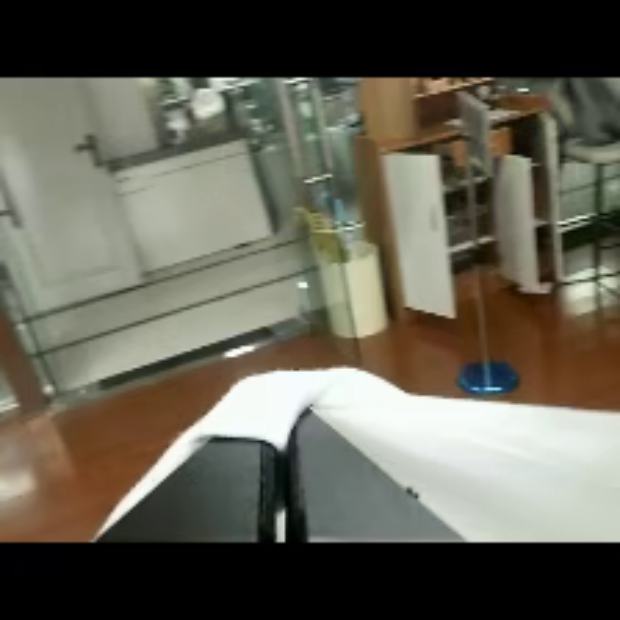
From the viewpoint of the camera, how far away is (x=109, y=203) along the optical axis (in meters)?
2.135

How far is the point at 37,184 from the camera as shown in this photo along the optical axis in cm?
205.8

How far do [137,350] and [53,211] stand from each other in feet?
1.822

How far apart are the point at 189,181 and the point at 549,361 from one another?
1269 mm

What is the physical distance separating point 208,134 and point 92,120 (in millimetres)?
357

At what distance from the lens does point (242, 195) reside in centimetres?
222.9

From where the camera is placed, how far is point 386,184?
221.1 centimetres

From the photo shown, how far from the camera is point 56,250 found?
2150mm

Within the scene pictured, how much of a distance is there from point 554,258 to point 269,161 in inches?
43.82

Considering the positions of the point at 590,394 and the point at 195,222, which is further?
the point at 195,222

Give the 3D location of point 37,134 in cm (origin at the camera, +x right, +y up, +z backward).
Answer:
(-76.0, 56.5, -200.9)

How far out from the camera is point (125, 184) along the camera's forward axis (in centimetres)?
212.4

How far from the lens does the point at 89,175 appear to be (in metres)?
2.089

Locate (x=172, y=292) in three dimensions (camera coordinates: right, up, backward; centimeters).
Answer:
(-40.2, 10.0, -231.1)

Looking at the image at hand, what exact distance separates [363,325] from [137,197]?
89.4 cm

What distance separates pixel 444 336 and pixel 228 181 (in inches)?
35.18

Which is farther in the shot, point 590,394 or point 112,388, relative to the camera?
point 112,388

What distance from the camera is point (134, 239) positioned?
86.57 inches

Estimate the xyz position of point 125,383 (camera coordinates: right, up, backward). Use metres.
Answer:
(-0.584, -0.225, -2.384)

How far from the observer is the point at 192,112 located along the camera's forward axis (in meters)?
2.085
